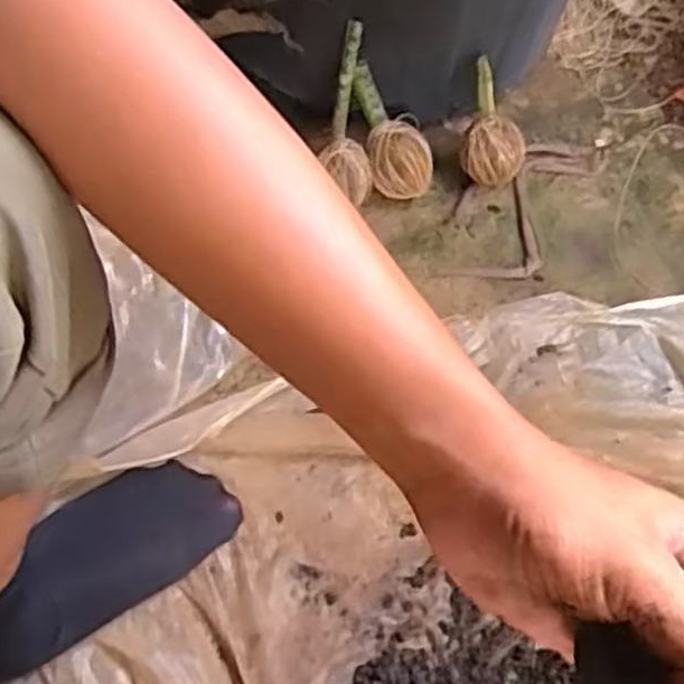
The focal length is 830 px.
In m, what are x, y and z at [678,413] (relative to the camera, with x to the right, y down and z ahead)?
(0.283, 0.060, 0.690)

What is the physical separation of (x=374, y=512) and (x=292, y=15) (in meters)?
0.422

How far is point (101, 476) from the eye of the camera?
65.4 centimetres

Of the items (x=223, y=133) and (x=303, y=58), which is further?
(x=303, y=58)

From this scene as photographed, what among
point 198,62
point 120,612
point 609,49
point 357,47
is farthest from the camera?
point 609,49

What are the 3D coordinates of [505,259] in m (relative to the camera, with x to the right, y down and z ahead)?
(0.154, -0.078, 0.775)

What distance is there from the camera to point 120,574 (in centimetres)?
63.5

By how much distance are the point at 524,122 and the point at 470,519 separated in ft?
2.083

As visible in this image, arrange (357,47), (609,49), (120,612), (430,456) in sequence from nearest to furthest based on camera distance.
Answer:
(430,456)
(120,612)
(357,47)
(609,49)

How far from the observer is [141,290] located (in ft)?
2.241

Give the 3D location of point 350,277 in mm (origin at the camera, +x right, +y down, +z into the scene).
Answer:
(3, -21, 272)

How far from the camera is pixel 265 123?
0.256 meters

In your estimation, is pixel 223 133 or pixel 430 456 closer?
pixel 223 133

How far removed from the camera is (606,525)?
0.862ft

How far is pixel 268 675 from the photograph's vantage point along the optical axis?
2.015ft

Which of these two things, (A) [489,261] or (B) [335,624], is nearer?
(B) [335,624]

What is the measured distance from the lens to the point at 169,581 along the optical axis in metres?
0.639

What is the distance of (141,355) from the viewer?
654 millimetres

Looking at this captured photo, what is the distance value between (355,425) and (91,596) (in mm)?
407

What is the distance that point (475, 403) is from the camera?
281 mm

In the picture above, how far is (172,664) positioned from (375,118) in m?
0.489

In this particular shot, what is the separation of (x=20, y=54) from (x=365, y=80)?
1.750 feet

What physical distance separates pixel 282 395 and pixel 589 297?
0.299 metres
